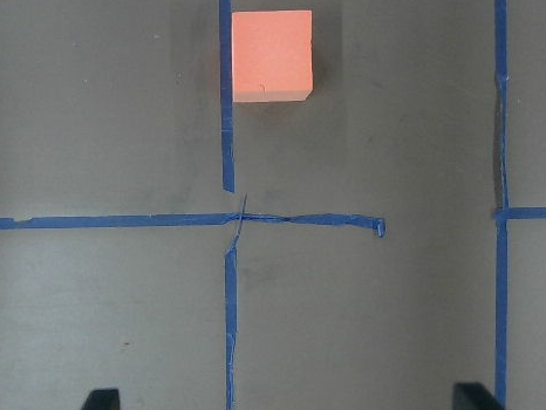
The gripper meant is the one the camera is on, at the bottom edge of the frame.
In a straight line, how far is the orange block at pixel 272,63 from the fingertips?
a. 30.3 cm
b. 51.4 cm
a.
